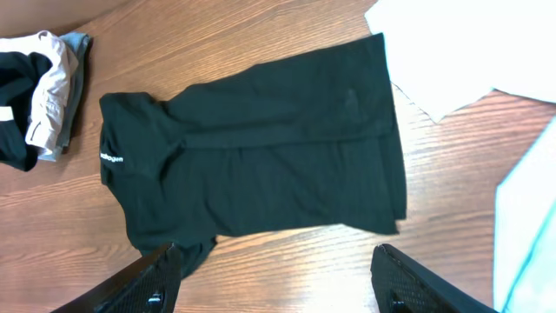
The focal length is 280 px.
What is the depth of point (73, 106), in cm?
65.4
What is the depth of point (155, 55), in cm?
59.7
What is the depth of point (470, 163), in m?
0.372
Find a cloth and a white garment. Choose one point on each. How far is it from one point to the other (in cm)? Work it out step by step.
Cloth: pixel (265, 153), depth ≈ 48.1 cm
White garment: pixel (50, 92), depth ≈ 58.3 cm
Offset in the image plane ≈ 47.0 cm
Depth offset = 58.3 - 48.1 = 10.2 cm
Straight-line distance = sqrt(offset in the image plane^2 + depth offset^2) = sqrt(47.0^2 + 10.2^2) = 48.1 cm
